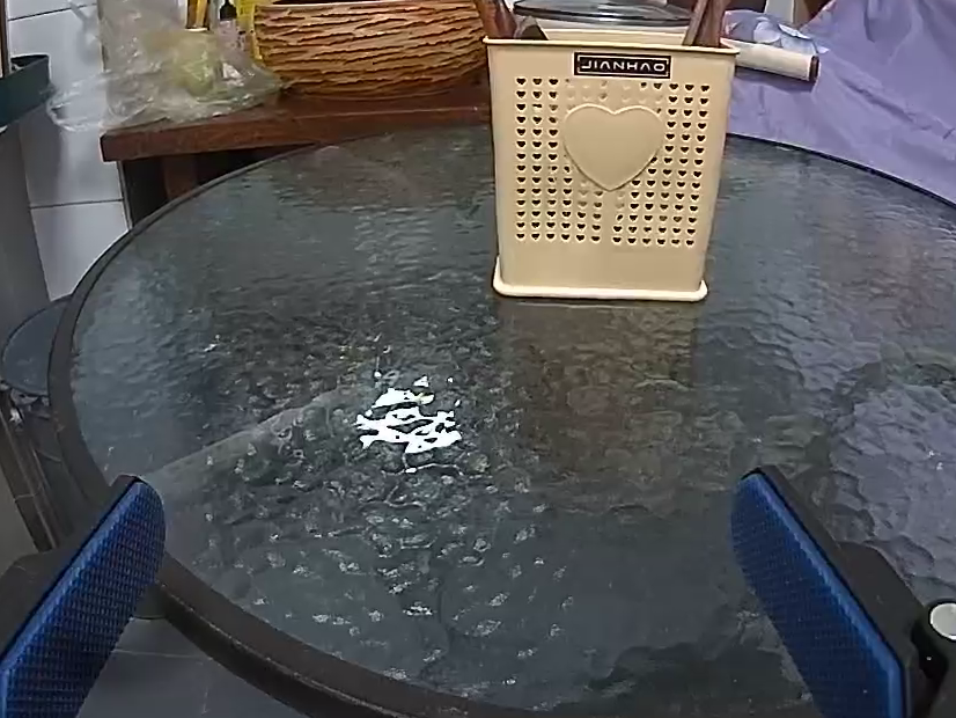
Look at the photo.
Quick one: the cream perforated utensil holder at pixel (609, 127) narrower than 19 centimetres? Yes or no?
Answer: yes
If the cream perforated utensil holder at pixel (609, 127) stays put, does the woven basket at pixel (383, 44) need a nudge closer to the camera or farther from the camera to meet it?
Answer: closer
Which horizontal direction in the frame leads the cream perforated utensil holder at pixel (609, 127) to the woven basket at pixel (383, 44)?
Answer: left
